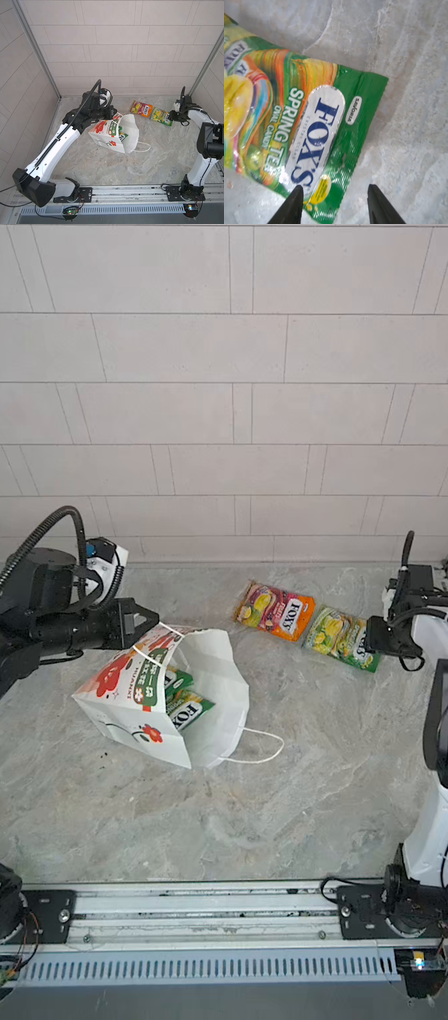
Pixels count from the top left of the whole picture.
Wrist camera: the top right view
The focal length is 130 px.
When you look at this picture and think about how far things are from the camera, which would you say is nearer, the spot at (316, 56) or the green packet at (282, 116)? green packet at (282, 116)
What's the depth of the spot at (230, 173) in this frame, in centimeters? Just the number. 14.3
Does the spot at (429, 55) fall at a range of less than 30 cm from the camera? Yes
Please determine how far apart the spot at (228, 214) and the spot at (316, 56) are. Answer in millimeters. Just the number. 204
